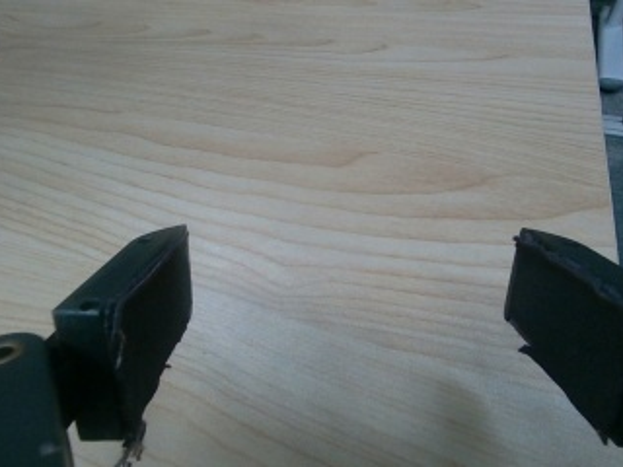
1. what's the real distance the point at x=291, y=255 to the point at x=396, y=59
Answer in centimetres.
14.4
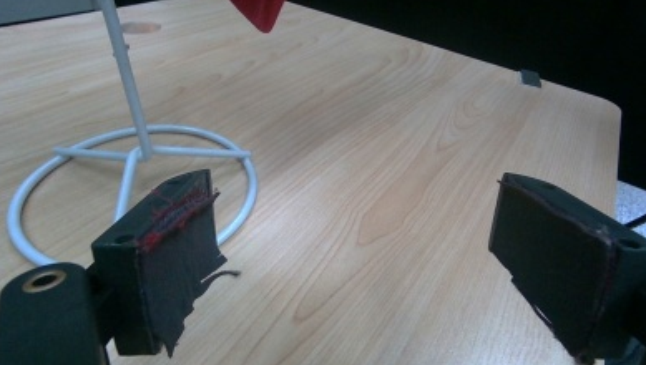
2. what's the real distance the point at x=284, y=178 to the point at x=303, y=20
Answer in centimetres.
35.9
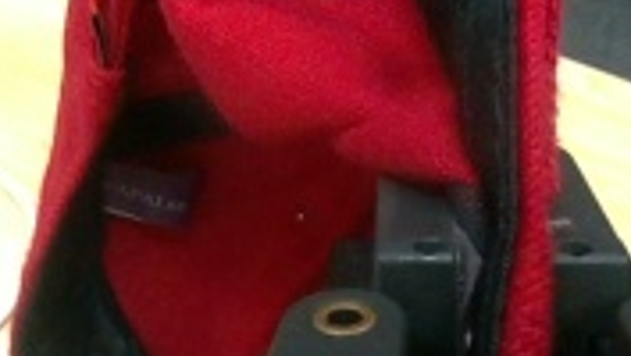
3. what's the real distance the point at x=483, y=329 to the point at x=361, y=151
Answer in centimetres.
3.3
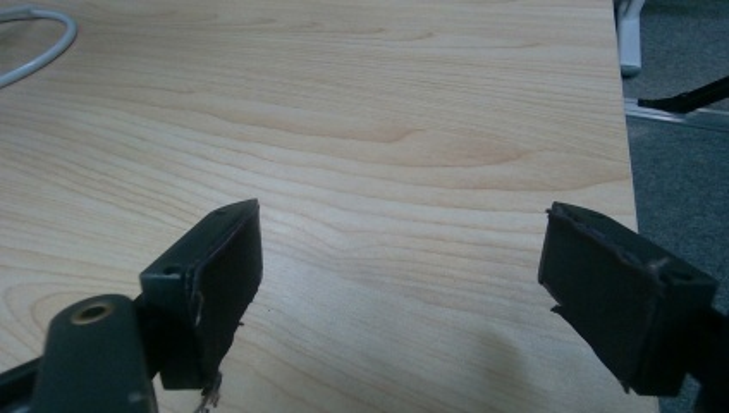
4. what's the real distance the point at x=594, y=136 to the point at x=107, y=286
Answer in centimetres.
21.1
